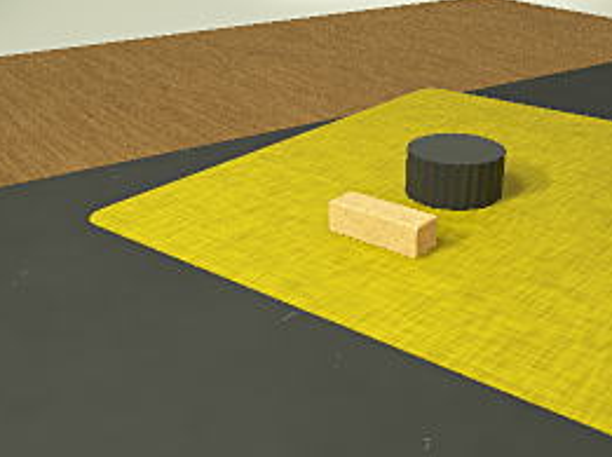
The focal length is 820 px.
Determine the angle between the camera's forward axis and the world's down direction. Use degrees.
about 66 deg
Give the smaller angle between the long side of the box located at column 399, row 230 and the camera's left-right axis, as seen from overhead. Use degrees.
about 40 deg
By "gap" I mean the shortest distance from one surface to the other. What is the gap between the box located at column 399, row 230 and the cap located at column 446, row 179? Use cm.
about 4.3 centimeters
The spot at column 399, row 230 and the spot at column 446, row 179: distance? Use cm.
about 6.6 centimeters
